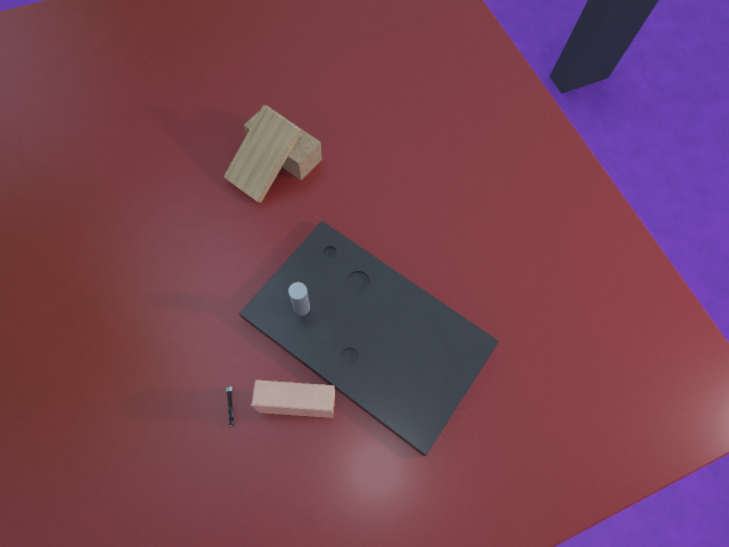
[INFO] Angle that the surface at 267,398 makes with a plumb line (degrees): 90 deg
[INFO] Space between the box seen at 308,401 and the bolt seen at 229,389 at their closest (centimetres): 2.1 cm
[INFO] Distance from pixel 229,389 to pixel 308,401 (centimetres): 8.0 cm
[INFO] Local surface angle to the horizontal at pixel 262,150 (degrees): 33 deg
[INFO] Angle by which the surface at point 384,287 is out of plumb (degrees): 90 deg
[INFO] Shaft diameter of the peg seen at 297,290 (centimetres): 1.5 cm
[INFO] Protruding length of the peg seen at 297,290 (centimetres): 4.2 cm
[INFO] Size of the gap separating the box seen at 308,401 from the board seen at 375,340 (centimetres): 0.4 cm
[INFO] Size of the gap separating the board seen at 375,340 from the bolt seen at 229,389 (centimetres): 5.1 cm
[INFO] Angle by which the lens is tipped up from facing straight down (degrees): 23 deg
